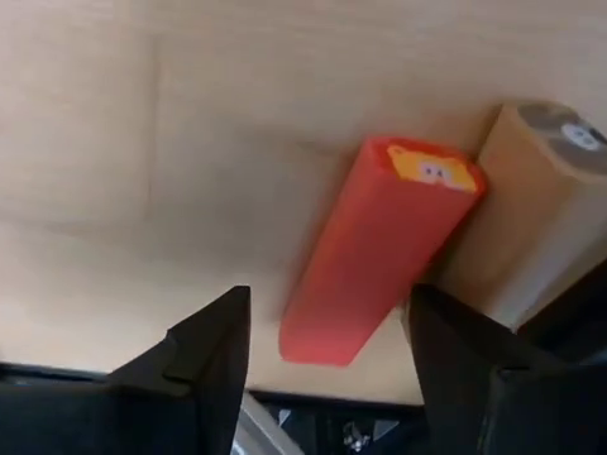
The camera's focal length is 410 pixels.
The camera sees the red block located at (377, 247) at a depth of 9 cm.
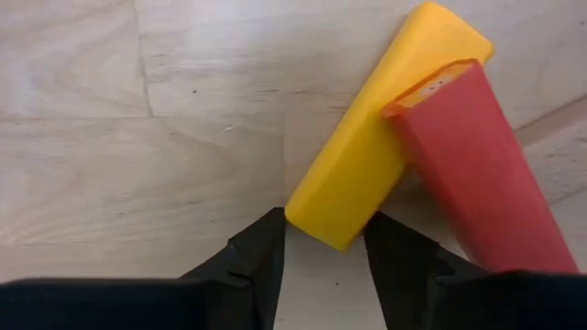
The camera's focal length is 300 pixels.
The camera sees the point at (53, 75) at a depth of 9 cm.
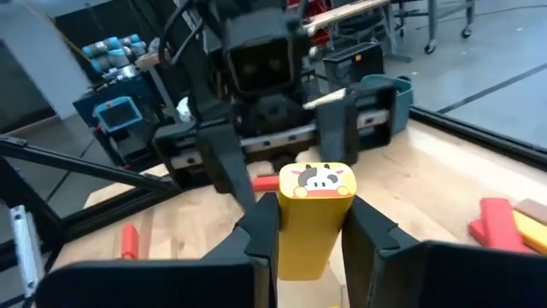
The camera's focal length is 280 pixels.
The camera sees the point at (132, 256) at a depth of 43 cm.
